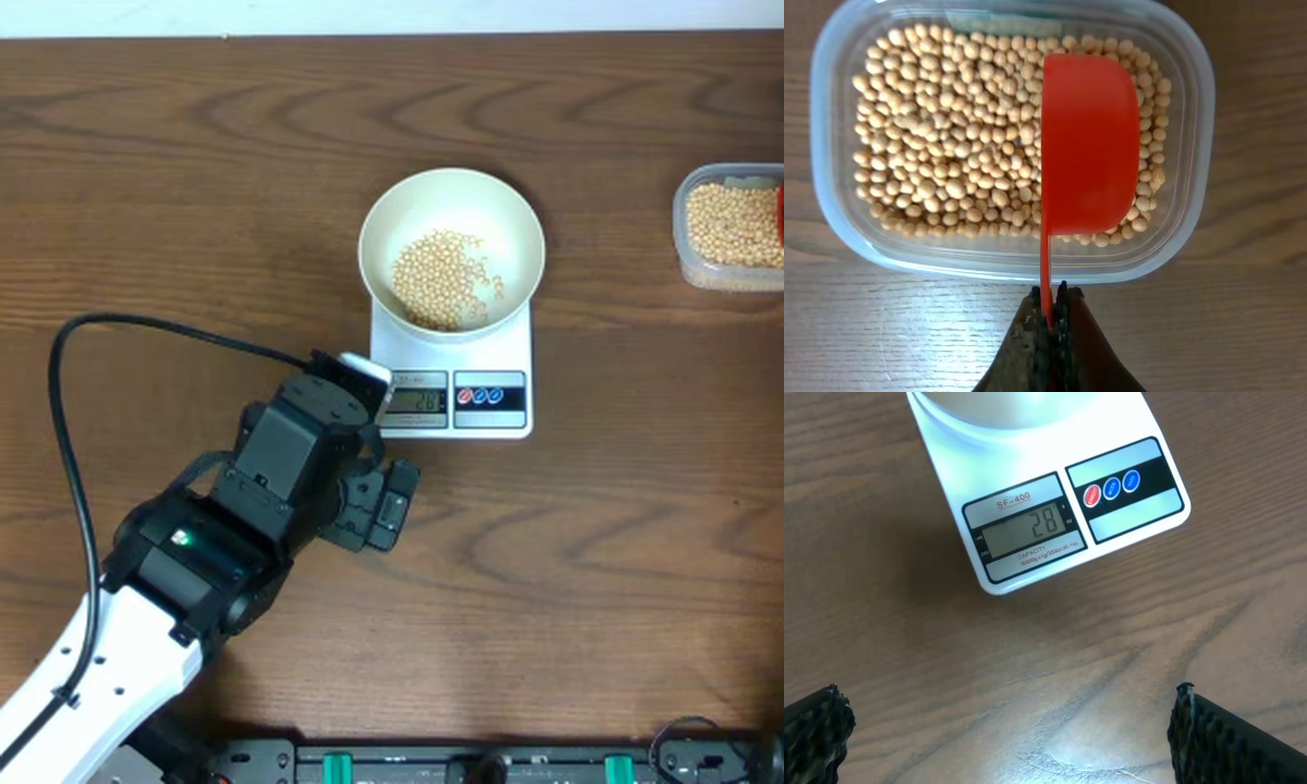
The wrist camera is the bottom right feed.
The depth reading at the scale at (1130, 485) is 23.6 centimeters.
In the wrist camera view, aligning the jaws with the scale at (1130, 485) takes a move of 8.0 centimeters to the right and 3.1 centimeters up.
